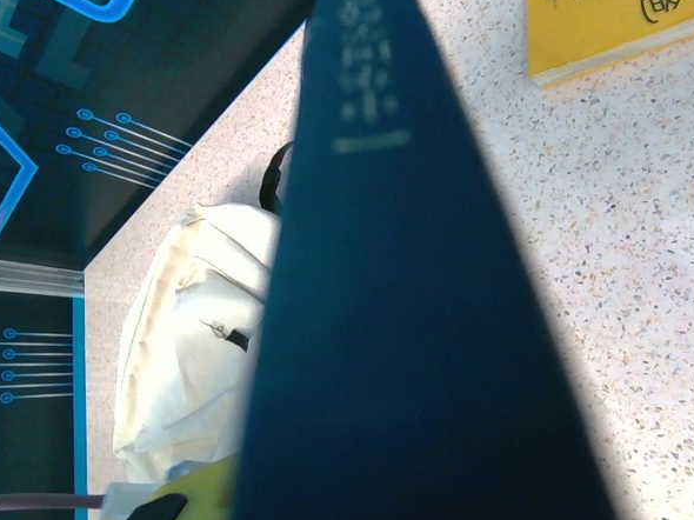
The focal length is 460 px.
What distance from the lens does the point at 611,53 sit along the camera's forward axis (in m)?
0.270

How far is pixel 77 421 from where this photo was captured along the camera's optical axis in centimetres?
76.6

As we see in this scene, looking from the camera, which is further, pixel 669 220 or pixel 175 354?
pixel 175 354

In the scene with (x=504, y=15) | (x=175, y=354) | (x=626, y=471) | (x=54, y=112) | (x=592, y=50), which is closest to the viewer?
(x=626, y=471)

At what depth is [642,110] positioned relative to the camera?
26.5 centimetres

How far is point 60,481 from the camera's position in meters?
0.736

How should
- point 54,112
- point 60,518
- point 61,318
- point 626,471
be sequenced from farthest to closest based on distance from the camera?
point 61,318
point 60,518
point 54,112
point 626,471

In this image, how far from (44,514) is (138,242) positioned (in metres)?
0.448

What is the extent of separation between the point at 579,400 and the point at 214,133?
51.6 cm

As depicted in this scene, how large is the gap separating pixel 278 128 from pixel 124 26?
0.191 metres

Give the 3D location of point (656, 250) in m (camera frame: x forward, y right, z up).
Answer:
(0.248, 0.170, 0.005)

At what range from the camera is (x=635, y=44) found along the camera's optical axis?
10.29 inches

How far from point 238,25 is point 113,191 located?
1.108ft

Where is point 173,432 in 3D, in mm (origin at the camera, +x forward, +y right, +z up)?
(420, -160, -159)

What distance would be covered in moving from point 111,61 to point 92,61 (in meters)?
0.019

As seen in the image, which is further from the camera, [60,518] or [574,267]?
[60,518]

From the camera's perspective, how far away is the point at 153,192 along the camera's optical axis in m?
0.696

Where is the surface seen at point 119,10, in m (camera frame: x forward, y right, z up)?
(0.472, -0.231, 0.254)

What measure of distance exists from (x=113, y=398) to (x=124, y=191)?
12.28 inches

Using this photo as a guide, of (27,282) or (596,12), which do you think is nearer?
(596,12)

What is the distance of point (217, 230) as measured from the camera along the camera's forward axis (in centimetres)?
44.8

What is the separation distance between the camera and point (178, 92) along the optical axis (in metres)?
0.575

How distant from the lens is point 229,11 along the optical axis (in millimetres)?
500
